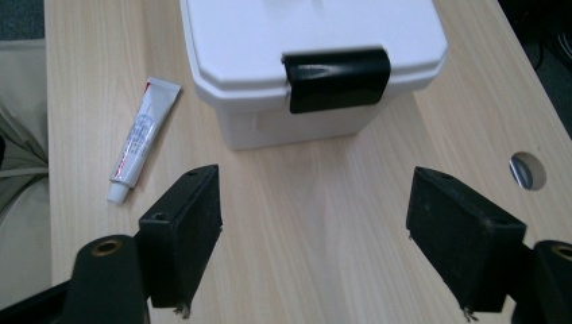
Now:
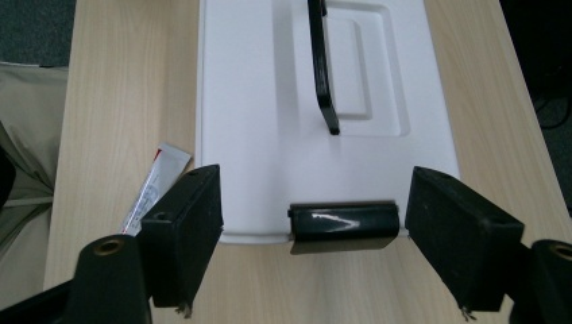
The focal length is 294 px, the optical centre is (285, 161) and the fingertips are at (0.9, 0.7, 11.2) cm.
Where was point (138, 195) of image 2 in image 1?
[133, 124]
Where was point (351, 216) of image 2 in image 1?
[343, 61]
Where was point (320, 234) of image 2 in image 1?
[315, 80]
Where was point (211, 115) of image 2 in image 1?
out of view
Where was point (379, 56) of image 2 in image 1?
out of view
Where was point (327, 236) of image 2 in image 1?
[322, 87]
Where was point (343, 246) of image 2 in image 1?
[339, 99]
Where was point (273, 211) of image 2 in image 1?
[267, 59]
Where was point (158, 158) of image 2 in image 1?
[148, 90]
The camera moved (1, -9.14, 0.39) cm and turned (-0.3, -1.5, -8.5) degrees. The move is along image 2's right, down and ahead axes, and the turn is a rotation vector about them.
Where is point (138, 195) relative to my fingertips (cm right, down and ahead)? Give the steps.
Same point in image 1: (133, 124)
Lens distortion: small
Corrected for the turn = (133, 124) rotated by (0.3, 1.5, 8.5) degrees = (150, 102)
Disparity in y = 102 - 195 = -93 px
Pixels from centre = 102 - 161 = -59 px
Depth = (focal length * move down - pixels from centre * move ahead) / disparity = (294 * (-9.14) - (-59) * 0.39) / (-93) = (-2687.16 - (-23.01)) / (-93) = -2664.15 / (-93) = 28.6 cm
Right of the camera ≈ -14.4 cm
Down from the camera ≈ 3.3 cm
From the fingertips = (right, down, depth) - fingertips = (-14.4, 3.3, 28.6) - (0.9, 0.7, 11.2) = (-15.3, 2.6, 17.4) cm
Between the fingers? no
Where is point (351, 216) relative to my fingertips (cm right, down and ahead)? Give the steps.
Same point in image 1: (343, 61)
Lens distortion: small
Corrected for the turn = (343, 61) rotated by (0.3, 1.5, 8.5) degrees = (366, 69)
Disparity in y = 69 - 216 = -147 px
Pixels from centre = 69 - 161 = -92 px
Depth = (focal length * move down - pixels from centre * move ahead) / disparity = (294 * (-9.14) - (-92) * 0.39) / (-147) = (-2687.16 - (-35.88)) / (-147) = -2651.28 / (-147) = 18.0 cm
Right of the camera = (x - centre x) * depth / focal length = (351 - 285) * 18.0 / 294 = 4.0 cm
Down from the camera = (y - centre y) * depth / focal length = (216 - 161) * 18.0 / 294 = 3.4 cm
From the fingertips = (right, down, depth) - fingertips = (4.0, 3.4, 18.0) - (0.9, 0.7, 11.2) = (3.1, 2.7, 6.8) cm
Between the fingers? no
